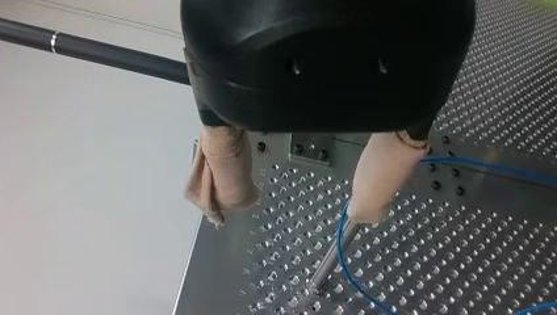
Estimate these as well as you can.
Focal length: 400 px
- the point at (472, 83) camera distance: 67 cm
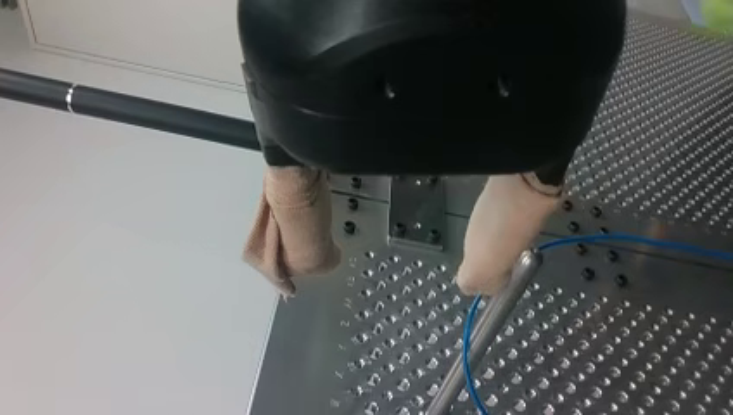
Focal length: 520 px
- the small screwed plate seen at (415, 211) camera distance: 47 cm
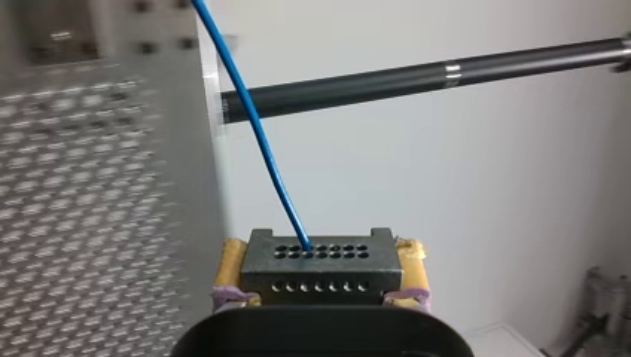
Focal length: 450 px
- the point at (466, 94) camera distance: 124 cm
